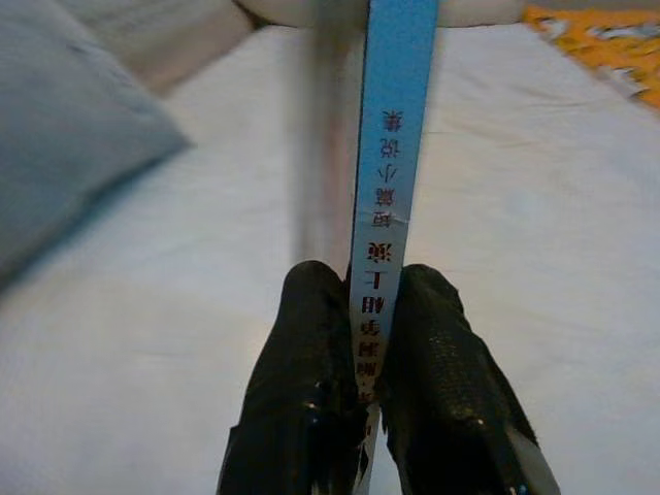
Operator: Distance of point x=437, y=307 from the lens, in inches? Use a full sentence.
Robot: Point x=437, y=307 has a depth from the camera of 2.9in.
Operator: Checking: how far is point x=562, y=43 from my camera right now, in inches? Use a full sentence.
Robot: The depth of point x=562, y=43 is 33.8in.
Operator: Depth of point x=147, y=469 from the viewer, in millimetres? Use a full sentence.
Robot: Relative to the camera, point x=147, y=469 sits at a depth of 248mm.
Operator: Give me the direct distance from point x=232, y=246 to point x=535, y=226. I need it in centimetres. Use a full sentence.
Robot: The distance from point x=232, y=246 to point x=535, y=226 is 28.5cm.
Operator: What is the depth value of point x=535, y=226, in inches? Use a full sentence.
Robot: The estimated depth of point x=535, y=226 from the camera is 15.6in.
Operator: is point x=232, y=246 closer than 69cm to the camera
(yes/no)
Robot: yes
